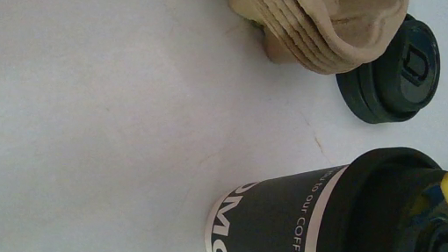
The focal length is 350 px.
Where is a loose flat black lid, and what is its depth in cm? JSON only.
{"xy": [390, 72], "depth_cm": 25.6}
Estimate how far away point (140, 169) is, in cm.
19.2
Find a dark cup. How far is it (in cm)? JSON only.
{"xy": [280, 243], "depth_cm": 13.9}
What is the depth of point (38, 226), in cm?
16.4
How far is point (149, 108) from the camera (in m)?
0.199
